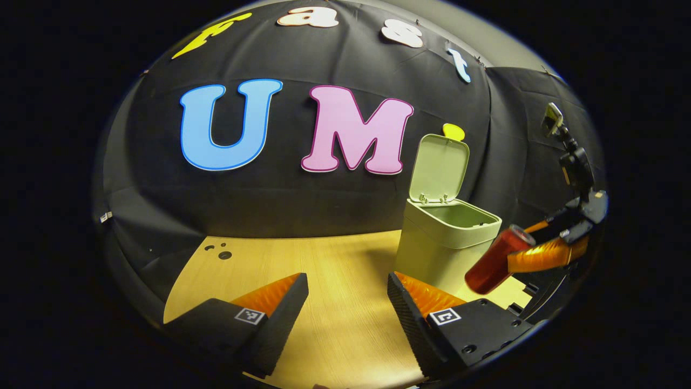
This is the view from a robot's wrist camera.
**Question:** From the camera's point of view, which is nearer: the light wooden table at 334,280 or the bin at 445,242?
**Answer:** The bin

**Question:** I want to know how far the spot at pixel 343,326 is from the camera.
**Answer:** About 286 millimeters

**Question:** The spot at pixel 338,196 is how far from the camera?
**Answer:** About 562 millimeters

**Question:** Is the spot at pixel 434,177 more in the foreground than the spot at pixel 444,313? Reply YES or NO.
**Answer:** NO

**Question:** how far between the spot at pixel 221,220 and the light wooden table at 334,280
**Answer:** About 457 millimeters

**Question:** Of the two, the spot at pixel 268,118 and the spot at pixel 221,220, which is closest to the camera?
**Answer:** The spot at pixel 268,118

